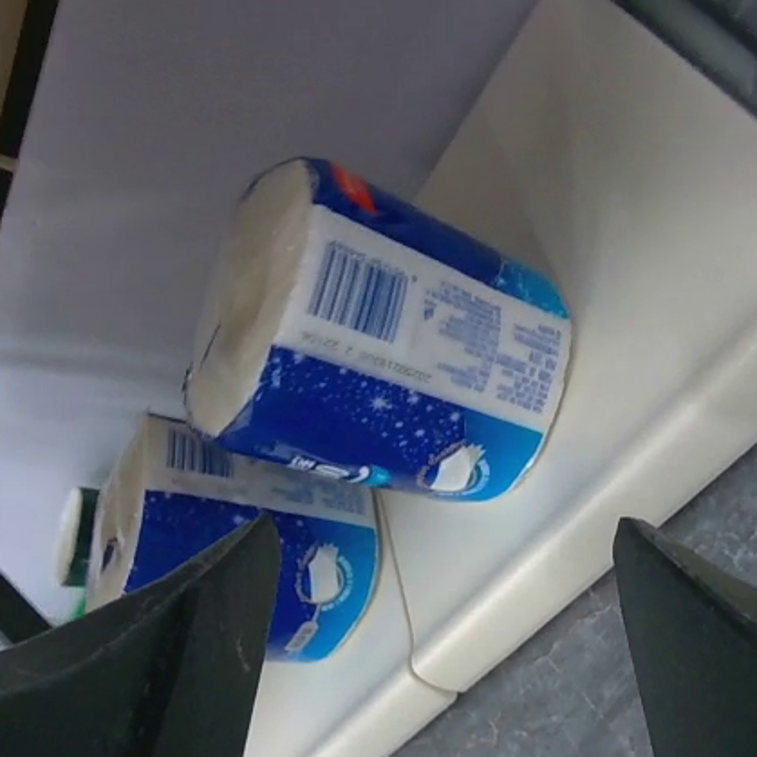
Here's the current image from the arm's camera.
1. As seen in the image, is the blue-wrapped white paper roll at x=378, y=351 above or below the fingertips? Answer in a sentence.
The blue-wrapped white paper roll at x=378, y=351 appears above the fingertips in the image.
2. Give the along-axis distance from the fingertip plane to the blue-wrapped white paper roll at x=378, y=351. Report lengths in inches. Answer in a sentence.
The remaining forward travel before the fingers are even with the blue-wrapped white paper roll at x=378, y=351 is 3.1 inches.
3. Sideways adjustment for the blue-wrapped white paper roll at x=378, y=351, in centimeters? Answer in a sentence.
The left-right offset of the blue-wrapped white paper roll at x=378, y=351 with respect to the end effector is 2.1 centimeters to the left.
